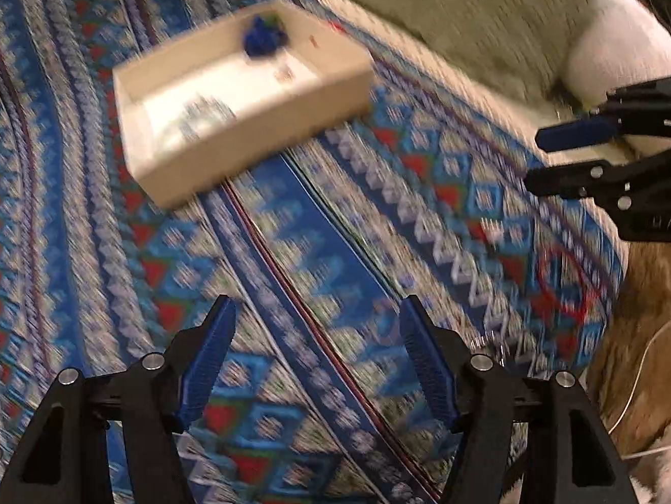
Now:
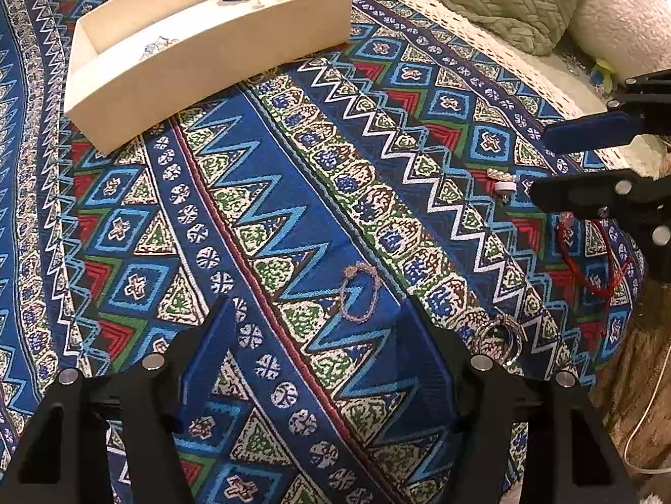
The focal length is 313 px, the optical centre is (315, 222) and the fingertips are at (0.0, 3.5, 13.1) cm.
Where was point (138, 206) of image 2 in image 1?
[202, 257]
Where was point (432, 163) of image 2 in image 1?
[437, 219]
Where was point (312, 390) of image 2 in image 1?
[354, 395]
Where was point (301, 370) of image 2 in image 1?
[346, 380]
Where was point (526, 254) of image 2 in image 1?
[510, 284]
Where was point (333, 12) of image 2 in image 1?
[356, 88]
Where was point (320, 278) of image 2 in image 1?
[356, 311]
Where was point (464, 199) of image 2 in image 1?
[462, 248]
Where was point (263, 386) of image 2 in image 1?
[319, 394]
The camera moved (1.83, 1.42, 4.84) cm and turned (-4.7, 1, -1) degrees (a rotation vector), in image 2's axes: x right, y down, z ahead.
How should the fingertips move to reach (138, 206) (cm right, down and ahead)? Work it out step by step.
Match in image 1: (202, 257)
Lens distortion: too large to triangulate
Estimated depth ≈ 15.6 cm
Right of the camera ≈ -10.0 cm
Down from the camera ≈ -0.9 cm
Offset = (right, down, depth) − fingertips = (-10.0, -0.9, 15.6) − (0.0, 3.5, 13.1) = (-10.0, -4.4, 2.5) cm
Is that point where the fingertips would close? no
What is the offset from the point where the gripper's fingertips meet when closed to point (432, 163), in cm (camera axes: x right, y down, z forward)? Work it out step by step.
Match in image 1: (437, 219)
Lens distortion: too large to triangulate
Estimated depth ≈ 15.8 cm
Right of the camera ≈ 6.3 cm
Down from the camera ≈ -3.2 cm
Offset = (right, down, depth) − fingertips = (6.3, -3.2, 15.8) − (0.0, 3.5, 13.1) = (6.3, -6.7, 2.7) cm
Is that point where the fingertips would close? no
